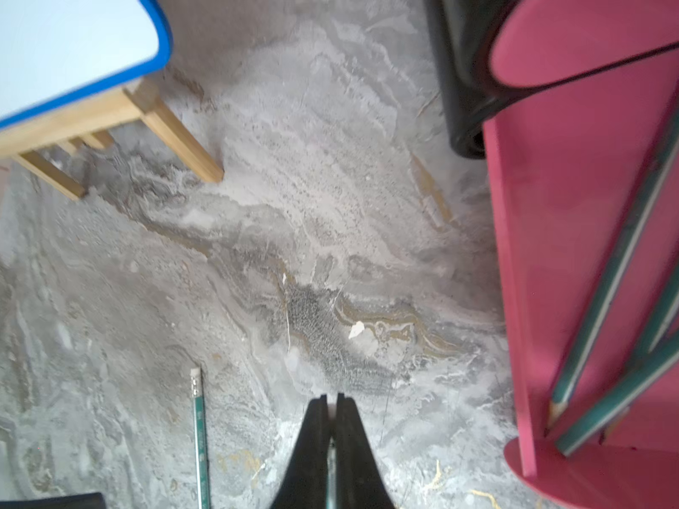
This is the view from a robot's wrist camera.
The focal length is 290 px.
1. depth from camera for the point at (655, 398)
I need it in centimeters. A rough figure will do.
13
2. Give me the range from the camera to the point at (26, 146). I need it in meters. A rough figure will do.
0.19
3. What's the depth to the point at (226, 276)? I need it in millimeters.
226
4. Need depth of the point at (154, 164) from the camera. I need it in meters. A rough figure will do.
0.27
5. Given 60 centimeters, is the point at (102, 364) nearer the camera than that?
yes
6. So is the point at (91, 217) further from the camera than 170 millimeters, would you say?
yes
